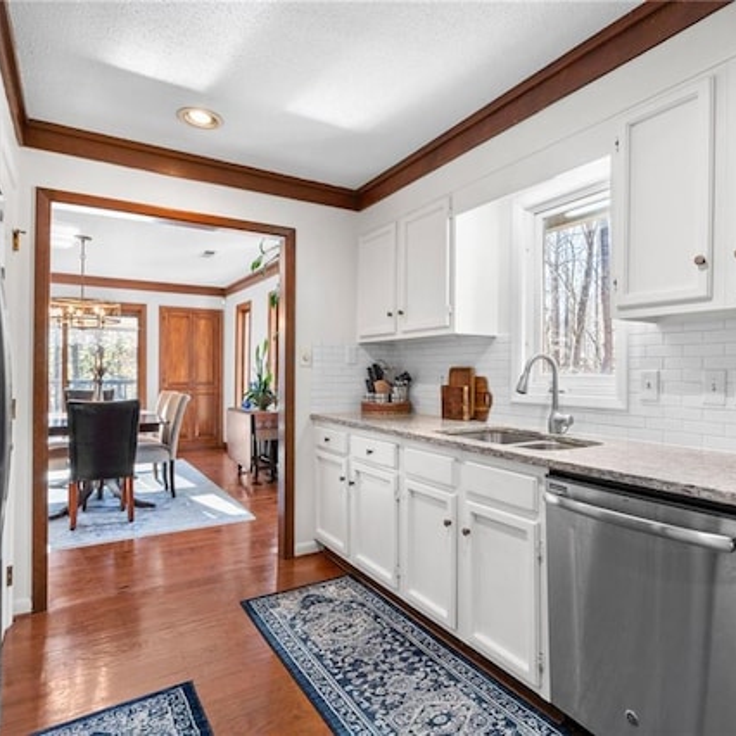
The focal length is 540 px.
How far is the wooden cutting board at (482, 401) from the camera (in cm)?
290.8
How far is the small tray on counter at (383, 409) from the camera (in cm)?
328.5
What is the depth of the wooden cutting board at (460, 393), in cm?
297.3
